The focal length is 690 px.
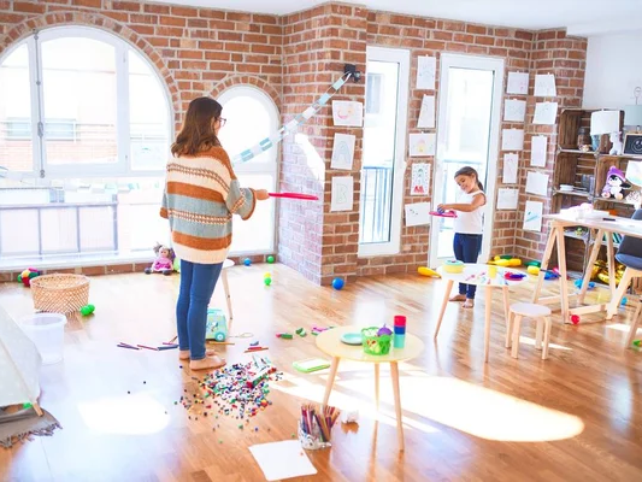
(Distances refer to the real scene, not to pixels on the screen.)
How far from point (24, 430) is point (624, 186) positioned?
16.5ft

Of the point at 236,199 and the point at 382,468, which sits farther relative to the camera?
the point at 236,199

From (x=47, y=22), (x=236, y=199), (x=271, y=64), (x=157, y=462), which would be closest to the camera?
(x=157, y=462)

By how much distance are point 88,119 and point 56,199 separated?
733 mm

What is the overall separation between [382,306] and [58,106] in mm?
3015

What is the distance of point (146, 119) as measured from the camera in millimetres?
5871

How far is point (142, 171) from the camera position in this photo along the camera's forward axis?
590 centimetres

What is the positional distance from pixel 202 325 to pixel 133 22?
308 centimetres

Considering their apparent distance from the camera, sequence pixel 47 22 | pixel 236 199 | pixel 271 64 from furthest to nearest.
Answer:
pixel 271 64 → pixel 47 22 → pixel 236 199

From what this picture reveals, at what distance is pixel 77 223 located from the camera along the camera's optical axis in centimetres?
589

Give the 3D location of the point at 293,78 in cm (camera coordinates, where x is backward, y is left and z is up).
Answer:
(-609, 25, 144)

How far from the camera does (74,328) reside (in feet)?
14.5

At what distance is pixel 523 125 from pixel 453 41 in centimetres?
116

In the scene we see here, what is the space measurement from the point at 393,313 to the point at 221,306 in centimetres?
125

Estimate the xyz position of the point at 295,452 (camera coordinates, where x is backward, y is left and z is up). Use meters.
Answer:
(-2.89, 0.11, -0.89)

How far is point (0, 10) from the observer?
514 centimetres

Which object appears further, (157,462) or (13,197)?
(13,197)

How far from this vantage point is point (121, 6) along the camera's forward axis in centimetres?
551

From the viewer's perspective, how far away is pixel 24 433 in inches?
117

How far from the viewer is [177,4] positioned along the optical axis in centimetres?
570

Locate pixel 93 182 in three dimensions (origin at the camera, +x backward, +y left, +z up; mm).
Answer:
(-5724, 1891, 485)

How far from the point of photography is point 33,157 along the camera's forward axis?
544cm

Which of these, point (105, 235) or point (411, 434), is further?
point (105, 235)
